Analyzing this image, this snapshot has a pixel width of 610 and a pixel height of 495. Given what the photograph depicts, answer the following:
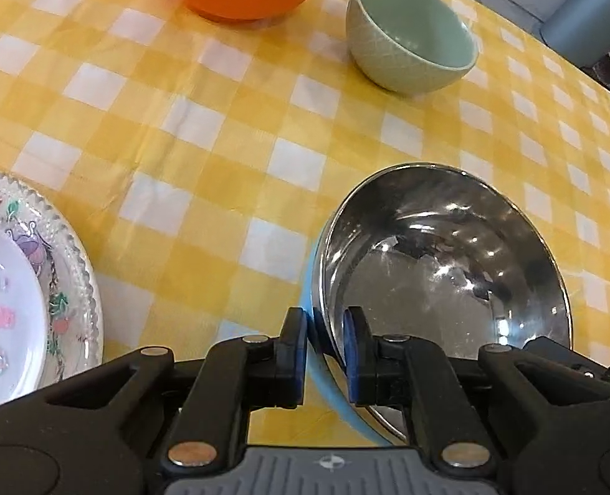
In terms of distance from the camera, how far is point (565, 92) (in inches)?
17.24

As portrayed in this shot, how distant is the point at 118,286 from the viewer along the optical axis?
0.647 feet

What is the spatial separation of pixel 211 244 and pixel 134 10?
0.171 m

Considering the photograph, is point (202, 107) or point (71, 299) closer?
point (71, 299)

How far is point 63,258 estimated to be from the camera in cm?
17.7

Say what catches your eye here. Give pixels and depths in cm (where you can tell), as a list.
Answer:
- yellow checked table [80, 73]: 23.0 cm
- pale green bowl [409, 36]
- blue bin [593, 14]: 120.1 cm
- clear patterned plate [73, 253]

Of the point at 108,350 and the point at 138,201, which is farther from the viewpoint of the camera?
the point at 138,201

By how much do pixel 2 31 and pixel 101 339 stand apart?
20.3cm

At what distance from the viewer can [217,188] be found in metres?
0.235

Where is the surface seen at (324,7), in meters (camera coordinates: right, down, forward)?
(0.014, -0.186, 0.329)

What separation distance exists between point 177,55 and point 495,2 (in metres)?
1.543

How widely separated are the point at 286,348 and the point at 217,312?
0.107m

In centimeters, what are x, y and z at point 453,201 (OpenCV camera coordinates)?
(6.4, -1.9, 19.3)

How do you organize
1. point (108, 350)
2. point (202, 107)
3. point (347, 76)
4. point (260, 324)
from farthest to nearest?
point (347, 76) → point (202, 107) → point (260, 324) → point (108, 350)

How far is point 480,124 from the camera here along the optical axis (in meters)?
0.343

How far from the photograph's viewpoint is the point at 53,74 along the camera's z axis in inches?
8.80

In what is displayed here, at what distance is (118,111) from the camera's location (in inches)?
9.08

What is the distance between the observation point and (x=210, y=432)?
0.068 metres
